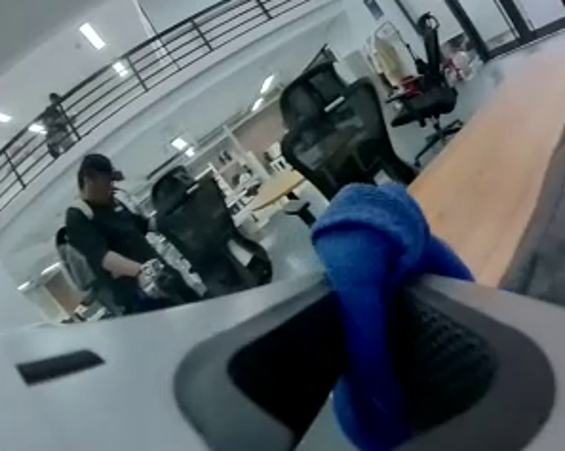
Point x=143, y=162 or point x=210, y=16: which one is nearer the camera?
Point x=210, y=16
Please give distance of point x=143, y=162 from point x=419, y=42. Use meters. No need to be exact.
Approximately 6.3 m
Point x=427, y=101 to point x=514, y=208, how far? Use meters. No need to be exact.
Approximately 2.1 m
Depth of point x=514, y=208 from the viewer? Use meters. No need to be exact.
Approximately 0.3 m
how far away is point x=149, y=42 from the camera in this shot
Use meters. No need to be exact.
Approximately 4.4 m
